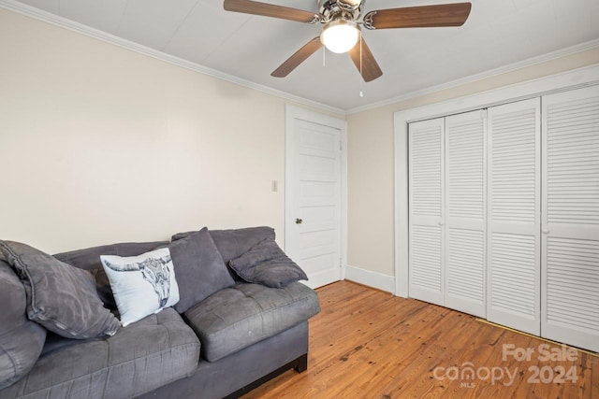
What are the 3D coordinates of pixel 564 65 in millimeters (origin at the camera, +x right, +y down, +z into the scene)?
(2210, -1115, 2227)

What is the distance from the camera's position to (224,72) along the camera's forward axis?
2619 mm

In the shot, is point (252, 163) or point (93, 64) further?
point (252, 163)

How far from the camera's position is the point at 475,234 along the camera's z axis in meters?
2.73

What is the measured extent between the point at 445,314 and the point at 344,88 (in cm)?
266

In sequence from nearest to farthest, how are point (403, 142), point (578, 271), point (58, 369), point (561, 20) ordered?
point (58, 369)
point (561, 20)
point (578, 271)
point (403, 142)

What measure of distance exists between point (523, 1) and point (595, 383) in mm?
2496

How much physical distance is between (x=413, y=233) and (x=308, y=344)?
186 centimetres

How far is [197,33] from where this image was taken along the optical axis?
1985mm

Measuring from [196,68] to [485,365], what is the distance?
11.1 ft

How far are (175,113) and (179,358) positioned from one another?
1947 mm

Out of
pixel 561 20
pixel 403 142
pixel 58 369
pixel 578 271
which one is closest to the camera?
pixel 58 369

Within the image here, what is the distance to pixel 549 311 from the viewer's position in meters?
2.30

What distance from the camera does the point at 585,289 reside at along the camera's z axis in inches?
84.7

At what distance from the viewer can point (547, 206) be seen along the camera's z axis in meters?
2.31

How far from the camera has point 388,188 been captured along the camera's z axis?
338 cm

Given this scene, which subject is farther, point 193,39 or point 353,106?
point 353,106

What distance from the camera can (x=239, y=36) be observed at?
2.02 meters

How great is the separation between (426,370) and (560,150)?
2109mm

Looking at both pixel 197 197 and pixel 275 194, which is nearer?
pixel 197 197

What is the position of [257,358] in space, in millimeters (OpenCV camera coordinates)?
(-257, 983, 1651)

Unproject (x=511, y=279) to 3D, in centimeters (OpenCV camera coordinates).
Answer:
(199, 76, 252)

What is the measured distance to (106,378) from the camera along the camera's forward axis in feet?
3.73
